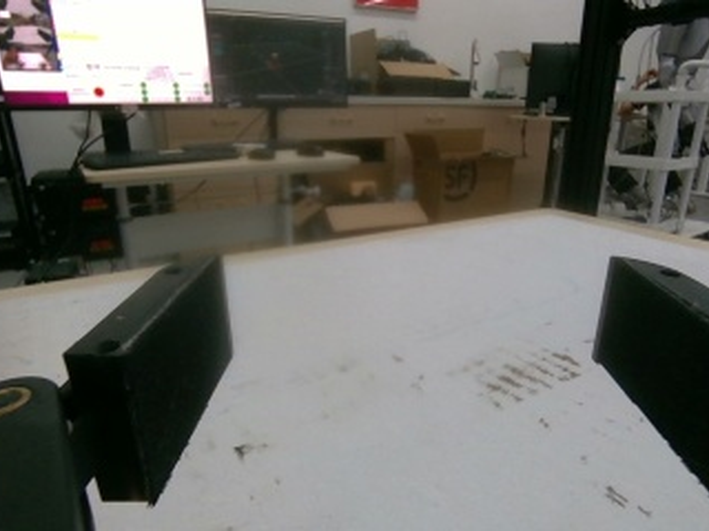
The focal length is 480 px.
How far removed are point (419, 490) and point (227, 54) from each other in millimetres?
1773

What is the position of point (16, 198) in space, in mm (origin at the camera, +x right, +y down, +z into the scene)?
(-1661, -332, 2391)

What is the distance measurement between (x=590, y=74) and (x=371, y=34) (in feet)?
6.349

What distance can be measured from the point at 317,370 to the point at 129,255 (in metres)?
1.594

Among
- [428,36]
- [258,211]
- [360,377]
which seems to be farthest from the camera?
[428,36]

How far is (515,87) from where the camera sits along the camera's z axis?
128.97 inches

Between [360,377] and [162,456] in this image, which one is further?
[360,377]

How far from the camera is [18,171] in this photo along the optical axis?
228.2cm

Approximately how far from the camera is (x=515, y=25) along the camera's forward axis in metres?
3.280

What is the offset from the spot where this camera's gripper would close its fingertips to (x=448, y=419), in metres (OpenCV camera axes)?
(0.031, 0.063, 0.106)

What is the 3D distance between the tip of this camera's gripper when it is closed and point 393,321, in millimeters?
208

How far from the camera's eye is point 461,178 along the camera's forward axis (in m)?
2.647

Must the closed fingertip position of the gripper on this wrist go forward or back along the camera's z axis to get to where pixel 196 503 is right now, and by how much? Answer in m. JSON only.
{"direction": "forward", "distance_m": 0.061}

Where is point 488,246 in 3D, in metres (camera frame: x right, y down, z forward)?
(0.135, -0.019, 0.483)

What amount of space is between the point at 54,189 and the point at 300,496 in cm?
254.8

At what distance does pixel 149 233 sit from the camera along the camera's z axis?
5.541 feet

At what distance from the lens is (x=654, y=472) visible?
0.608ft

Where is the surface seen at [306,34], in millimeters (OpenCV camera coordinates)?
(-176, -857, 1783)

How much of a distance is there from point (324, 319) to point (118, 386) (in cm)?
25.7

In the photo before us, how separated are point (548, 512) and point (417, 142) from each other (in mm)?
2661

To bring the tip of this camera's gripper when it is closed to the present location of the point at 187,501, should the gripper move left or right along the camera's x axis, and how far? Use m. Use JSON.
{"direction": "left", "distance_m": 0.073}

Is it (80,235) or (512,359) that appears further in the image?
(80,235)

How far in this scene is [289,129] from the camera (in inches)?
102.82

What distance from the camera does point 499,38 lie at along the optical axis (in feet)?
10.720

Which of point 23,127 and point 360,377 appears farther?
point 23,127

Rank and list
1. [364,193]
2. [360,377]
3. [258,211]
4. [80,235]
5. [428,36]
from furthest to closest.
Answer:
[428,36]
[364,193]
[80,235]
[258,211]
[360,377]

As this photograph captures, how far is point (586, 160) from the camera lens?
1313 mm
